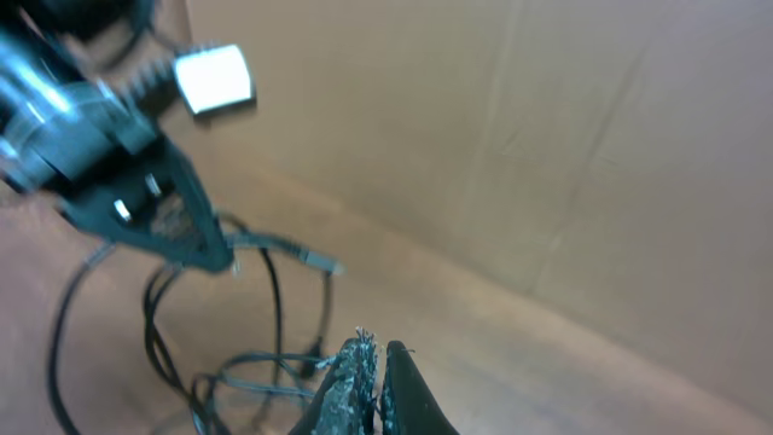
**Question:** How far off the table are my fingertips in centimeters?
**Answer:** About 37.9 cm

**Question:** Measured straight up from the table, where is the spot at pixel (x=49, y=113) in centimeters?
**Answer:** About 37.4 cm

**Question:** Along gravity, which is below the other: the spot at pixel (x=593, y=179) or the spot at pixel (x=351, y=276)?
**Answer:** The spot at pixel (x=351, y=276)

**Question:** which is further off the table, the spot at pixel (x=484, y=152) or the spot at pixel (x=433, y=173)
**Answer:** The spot at pixel (x=484, y=152)

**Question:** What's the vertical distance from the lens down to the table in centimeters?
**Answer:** About 46.5 cm

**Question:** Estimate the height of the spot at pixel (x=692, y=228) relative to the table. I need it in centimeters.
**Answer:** About 20.3 cm

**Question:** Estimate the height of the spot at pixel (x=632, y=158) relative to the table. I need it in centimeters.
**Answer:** About 25.8 cm

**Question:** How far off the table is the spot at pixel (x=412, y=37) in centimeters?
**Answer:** About 32.6 cm

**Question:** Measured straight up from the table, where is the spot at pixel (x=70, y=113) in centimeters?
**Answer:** About 37.3 cm

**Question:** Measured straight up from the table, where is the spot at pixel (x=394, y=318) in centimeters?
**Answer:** About 0.0 cm

